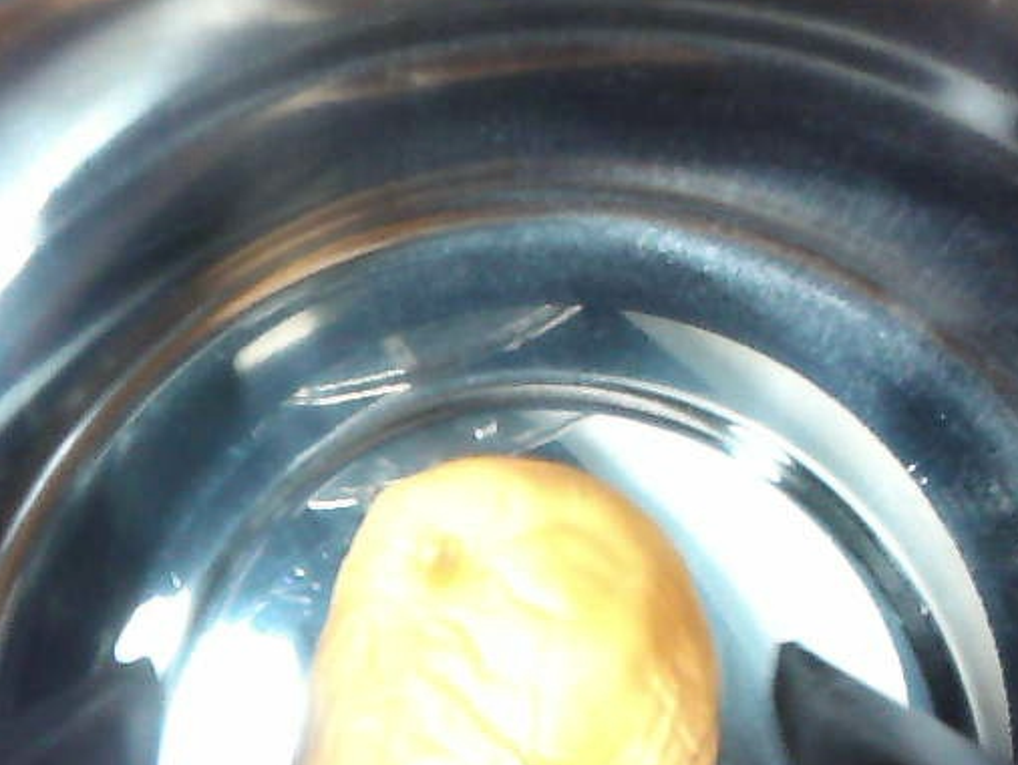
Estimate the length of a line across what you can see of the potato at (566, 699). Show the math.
Real span ≈ 4.7 cm
Edge pixels: (312, 699), (717, 699)
Apparent span = 717 - 312 = 405 px
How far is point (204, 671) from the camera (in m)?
0.16
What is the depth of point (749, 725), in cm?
17.0
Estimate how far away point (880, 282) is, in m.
0.13
